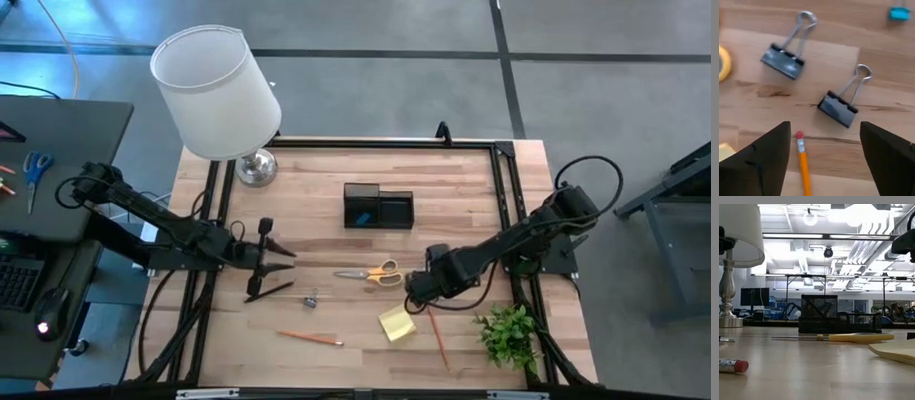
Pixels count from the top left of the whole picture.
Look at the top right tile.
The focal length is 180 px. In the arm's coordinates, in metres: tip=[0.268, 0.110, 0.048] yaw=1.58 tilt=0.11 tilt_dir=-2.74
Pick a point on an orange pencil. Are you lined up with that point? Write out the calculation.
Orange pencil: pixel (803, 158)
Spot straight below the gripper: (825, 103)
Offset right in the picture ≈ -0.022 m
Offset up in the picture ≈ -0.057 m
Picture right, in the arm's axes = (cos(yaw), sin(yaw)) = (cos(1.58), sin(1.58)) = (-0.009, 1.000)
Picture up, in the arm's axes = (-sin(yaw), cos(yaw)) = (-1.000, -0.009)
Move = offset right × picture right + offset up × picture up = -0.022 × (-0.009, 1.000) + (-0.057) × (-1.000, -0.009) = (0.057, -0.021) m
Goal = tip + move = (0.268, 0.110) + (0.057, -0.021) = (0.325, 0.089) m
Length of the move = √(0.057² + (-0.021)²) = 0.061 m
Lined up (within 0.02 m)? 0.061 ≥ 0.02, so no
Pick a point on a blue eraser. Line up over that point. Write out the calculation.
Blue eraser: pixel (899, 13)
Spot straight below the gripper: (825, 103)
Offset right in the picture ≈ 0.059 m
Offset up in the picture ≈ 0.076 m
Picture right, in the arm's axes = (cos(yaw), sin(yaw)) = (cos(1.58), sin(1.58)) = (-0.009, 1.000)
Picture up, in the arm's axes = (-sin(yaw), cos(yaw)) = (-1.000, -0.009)
Move = offset right × picture right + offset up × picture up = 0.059 × (-0.009, 1.000) + 0.076 × (-1.000, -0.009) = (-0.077, 0.058) m
Goal = tip + move = (0.268, 0.110) + (-0.077, 0.058) = (0.191, 0.168) m
Length of the move = √((-0.077)² + 0.058²) = 0.096 m
Lined up before moving (within 0.02 m)? 0.096 ≥ 0.02, so no
